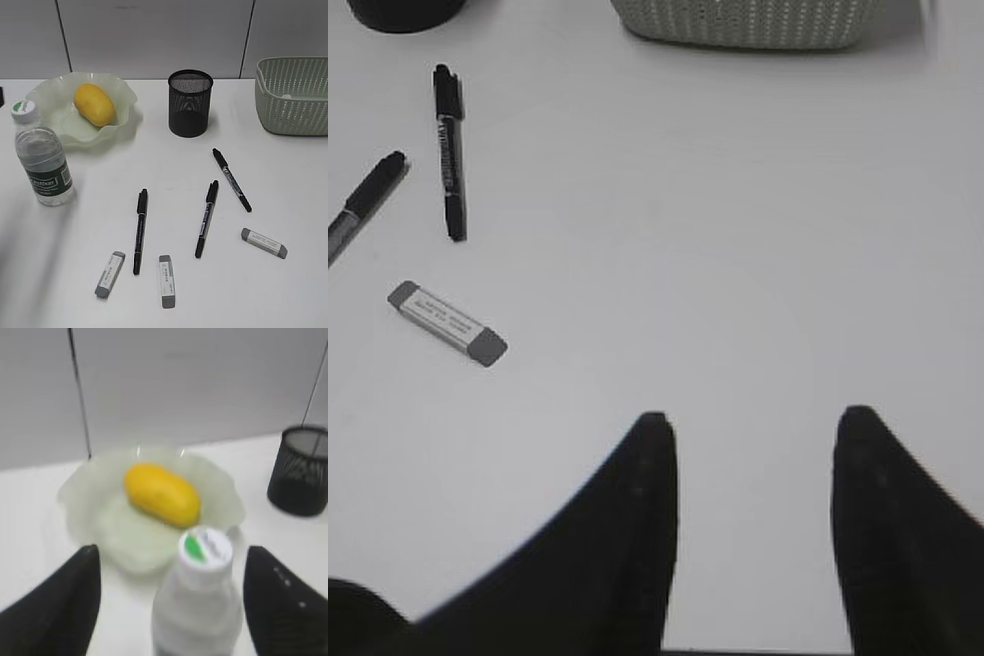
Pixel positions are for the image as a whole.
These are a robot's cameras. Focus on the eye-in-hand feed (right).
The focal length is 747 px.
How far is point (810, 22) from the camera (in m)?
0.468
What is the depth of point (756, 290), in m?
0.387
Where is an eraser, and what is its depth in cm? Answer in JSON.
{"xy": [449, 320], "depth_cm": 35.7}
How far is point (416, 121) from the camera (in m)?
0.442
